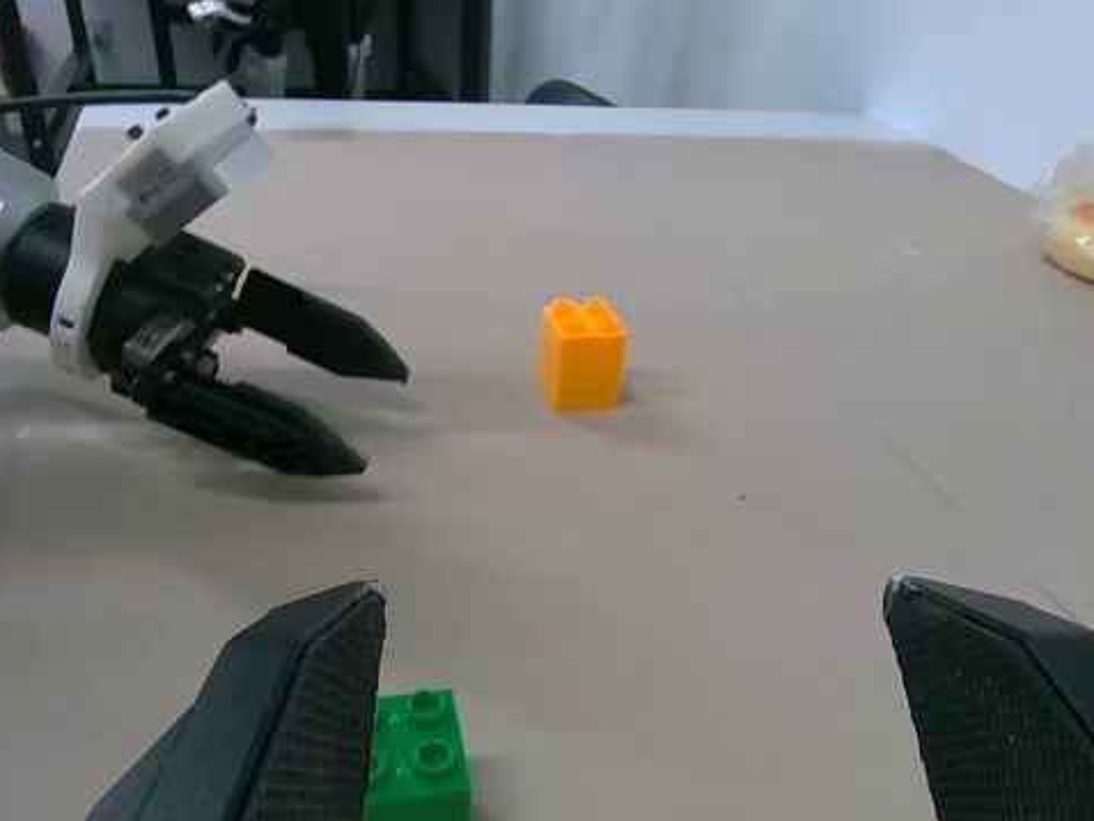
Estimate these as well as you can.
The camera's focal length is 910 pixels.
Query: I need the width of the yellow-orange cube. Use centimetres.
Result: 3.7 cm
